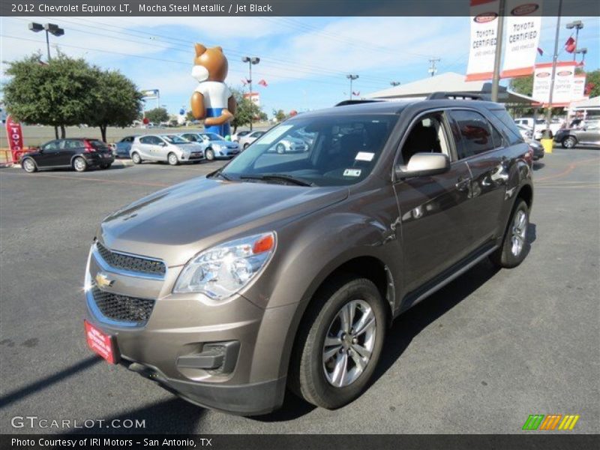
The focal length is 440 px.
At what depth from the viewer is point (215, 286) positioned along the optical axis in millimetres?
2172

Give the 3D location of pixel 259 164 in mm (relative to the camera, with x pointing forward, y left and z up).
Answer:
(3709, 346, 510)

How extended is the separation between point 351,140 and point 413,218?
2.59 ft

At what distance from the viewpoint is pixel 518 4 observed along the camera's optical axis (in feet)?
51.8

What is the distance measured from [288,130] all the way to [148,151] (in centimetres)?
2123

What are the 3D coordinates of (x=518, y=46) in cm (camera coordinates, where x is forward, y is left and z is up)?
(1666, -830, 676)

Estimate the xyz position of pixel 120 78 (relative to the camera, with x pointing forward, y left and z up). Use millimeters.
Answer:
(35938, 14714, 12011)

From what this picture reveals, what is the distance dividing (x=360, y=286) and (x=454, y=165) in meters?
1.62

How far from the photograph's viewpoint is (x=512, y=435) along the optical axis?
8.05 ft

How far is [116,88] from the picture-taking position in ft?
116

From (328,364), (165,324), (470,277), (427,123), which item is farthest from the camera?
(470,277)

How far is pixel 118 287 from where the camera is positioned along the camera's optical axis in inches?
93.7

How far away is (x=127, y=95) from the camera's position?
3588cm

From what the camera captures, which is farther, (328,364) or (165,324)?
(328,364)

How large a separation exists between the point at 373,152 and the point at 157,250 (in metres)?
1.67

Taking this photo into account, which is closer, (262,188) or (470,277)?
(262,188)

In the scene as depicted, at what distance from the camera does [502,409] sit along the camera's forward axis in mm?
2662

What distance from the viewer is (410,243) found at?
3059mm

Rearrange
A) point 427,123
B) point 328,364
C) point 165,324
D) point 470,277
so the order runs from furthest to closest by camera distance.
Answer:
point 470,277 > point 427,123 > point 328,364 > point 165,324

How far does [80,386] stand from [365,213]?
2256 mm

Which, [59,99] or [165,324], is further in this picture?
[59,99]

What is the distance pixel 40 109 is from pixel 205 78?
33.6 feet

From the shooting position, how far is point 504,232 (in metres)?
4.66
